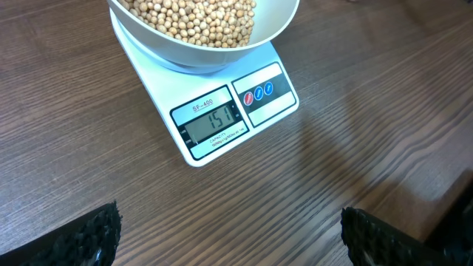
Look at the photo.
- the white scale at (219,106) from gripper fingertips: 16.5 cm
- jaw alignment to the bowl at (275,11): Right 3.6 cm and up 7.7 cm
- the bowl at (275,11) distance along gripper axis: 18.1 cm
